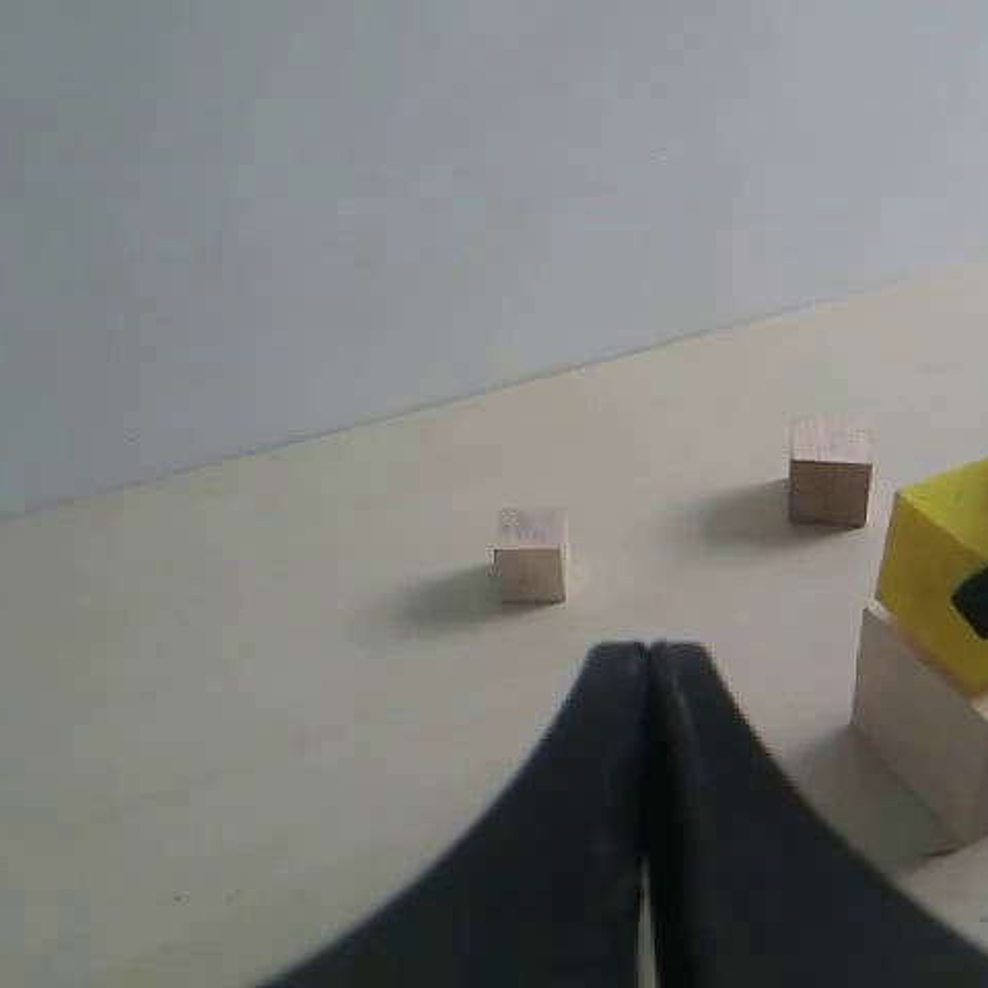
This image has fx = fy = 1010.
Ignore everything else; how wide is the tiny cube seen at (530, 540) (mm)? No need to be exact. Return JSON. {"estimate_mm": 41}
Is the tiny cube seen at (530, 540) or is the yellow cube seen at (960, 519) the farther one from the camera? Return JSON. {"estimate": "tiny cube"}
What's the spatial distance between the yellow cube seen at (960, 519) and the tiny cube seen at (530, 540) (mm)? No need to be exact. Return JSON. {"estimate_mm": 262}
